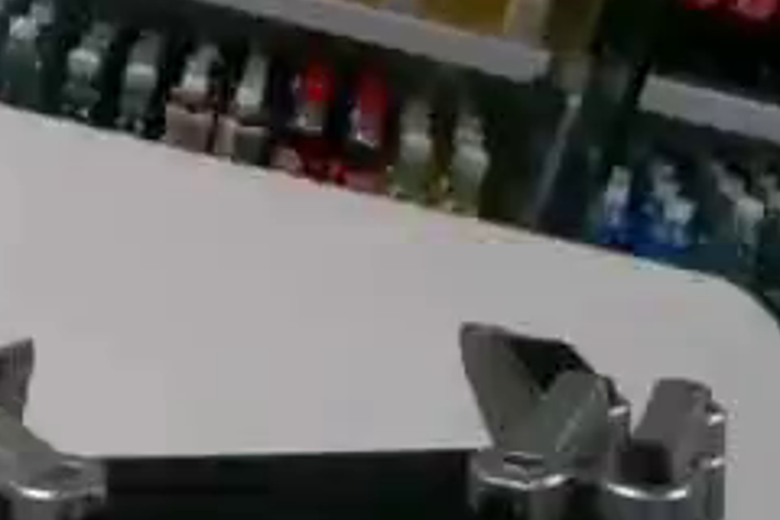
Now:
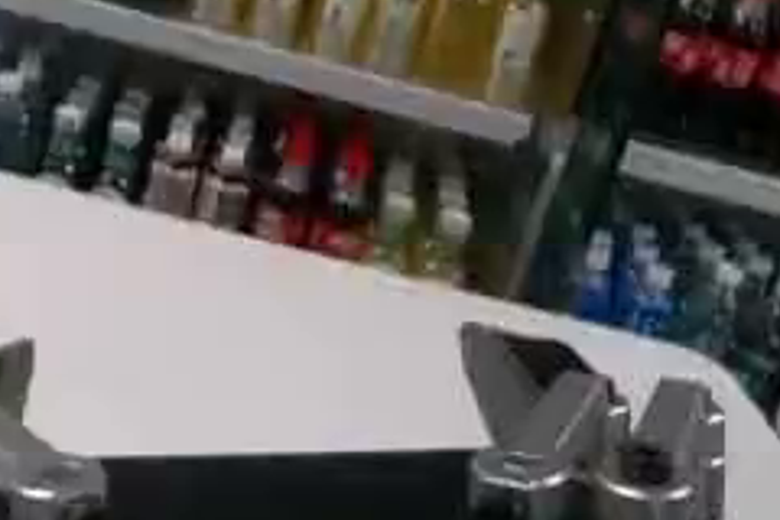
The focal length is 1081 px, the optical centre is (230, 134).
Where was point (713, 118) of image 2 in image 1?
[735, 52]
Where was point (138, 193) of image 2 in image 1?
[153, 134]
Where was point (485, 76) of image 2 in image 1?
[502, 12]
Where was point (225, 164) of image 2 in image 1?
[241, 106]
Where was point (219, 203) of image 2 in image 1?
[235, 144]
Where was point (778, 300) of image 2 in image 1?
out of view
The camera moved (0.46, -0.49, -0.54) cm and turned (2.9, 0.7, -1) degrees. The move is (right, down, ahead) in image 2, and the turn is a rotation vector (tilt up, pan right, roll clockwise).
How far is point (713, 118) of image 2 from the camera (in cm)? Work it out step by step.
Same point in image 1: (735, 52)
Lens distortion: small
With the camera's turn undone = (735, 52) rotated by (-2.9, -0.7, 1) degrees = (719, 116)
Disparity in x = 719 − 713 = 6 px, too small to triangulate
Depth ≈ 131.8 cm
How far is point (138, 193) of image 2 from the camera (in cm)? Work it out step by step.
Same point in image 1: (153, 134)
Lens distortion: small
With the camera's turn undone = (153, 134) rotated by (-2.9, -0.7, 1) degrees = (139, 187)
Disparity in y = 187 − 193 = -6 px, too small to triangulate
Depth ≈ 140.3 cm
